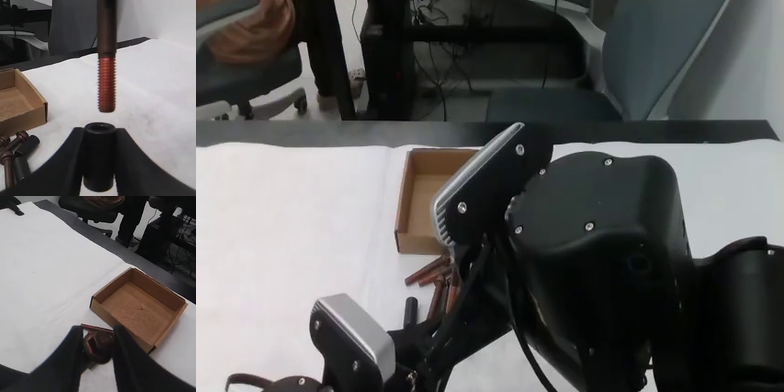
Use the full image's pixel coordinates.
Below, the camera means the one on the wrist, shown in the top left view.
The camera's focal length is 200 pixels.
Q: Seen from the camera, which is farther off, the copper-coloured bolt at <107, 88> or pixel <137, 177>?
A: the copper-coloured bolt at <107, 88>
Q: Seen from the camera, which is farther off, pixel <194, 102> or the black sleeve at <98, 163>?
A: pixel <194, 102>
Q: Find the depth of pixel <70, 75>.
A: about 50cm
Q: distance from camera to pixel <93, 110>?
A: about 38cm
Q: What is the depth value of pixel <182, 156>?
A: about 30cm
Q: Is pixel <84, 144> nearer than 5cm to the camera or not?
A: no
